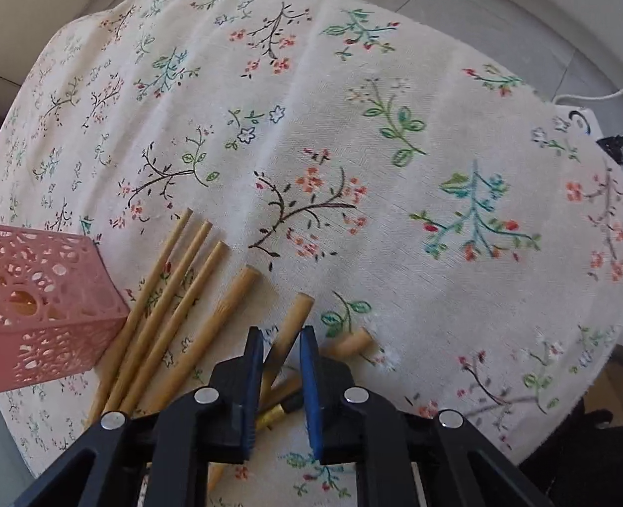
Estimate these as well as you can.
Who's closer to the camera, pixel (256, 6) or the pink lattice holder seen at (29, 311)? the pink lattice holder seen at (29, 311)
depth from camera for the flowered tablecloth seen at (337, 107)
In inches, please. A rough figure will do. 5 in
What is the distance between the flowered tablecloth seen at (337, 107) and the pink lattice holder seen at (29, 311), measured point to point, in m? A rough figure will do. 0.17 m
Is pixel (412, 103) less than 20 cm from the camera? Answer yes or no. yes
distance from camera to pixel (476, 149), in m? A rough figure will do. 0.11 m
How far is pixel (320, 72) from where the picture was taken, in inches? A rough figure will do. 5 in
